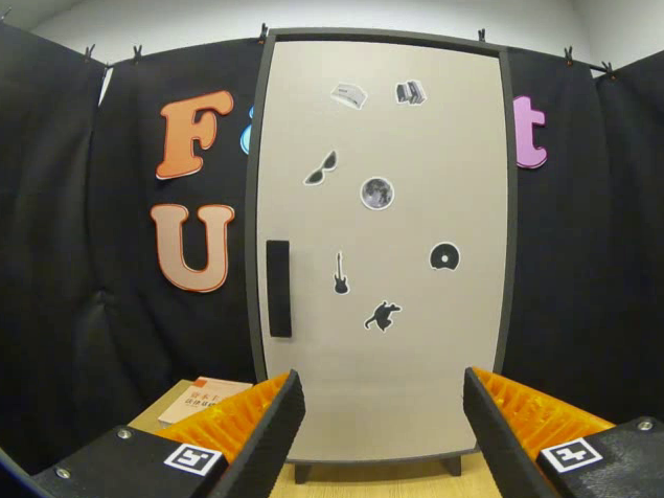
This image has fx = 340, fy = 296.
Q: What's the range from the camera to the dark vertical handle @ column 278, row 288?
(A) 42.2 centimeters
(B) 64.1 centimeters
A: A
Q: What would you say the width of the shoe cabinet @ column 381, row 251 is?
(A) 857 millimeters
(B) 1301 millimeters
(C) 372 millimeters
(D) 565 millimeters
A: C
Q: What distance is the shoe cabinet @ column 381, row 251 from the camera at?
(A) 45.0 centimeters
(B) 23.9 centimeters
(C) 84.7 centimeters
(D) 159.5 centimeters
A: A
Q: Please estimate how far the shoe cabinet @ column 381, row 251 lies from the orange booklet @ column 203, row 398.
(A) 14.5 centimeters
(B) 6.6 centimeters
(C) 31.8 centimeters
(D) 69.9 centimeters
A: D
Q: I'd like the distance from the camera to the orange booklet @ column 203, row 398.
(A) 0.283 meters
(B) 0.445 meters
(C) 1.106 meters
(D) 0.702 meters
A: D
